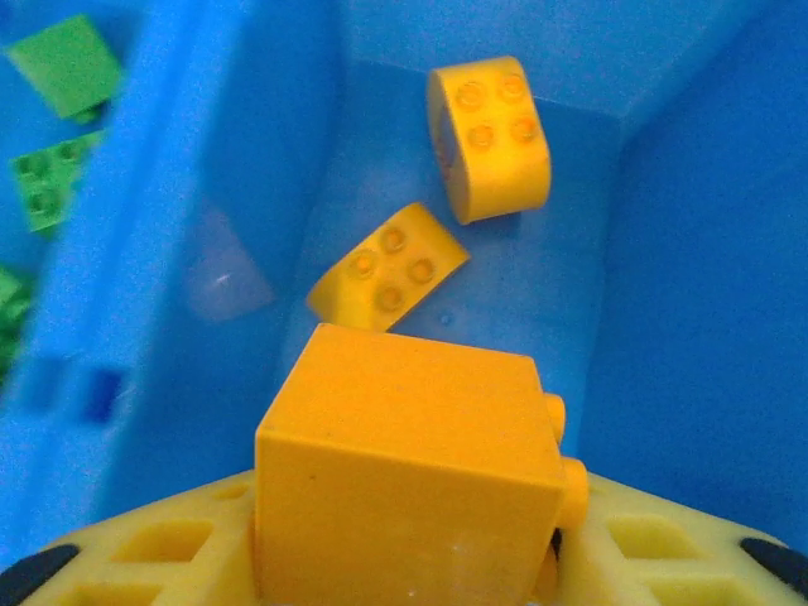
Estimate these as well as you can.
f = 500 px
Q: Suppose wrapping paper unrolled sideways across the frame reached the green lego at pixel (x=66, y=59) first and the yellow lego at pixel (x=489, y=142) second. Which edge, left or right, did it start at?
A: left
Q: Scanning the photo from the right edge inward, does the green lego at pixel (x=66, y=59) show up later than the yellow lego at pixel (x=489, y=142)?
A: yes
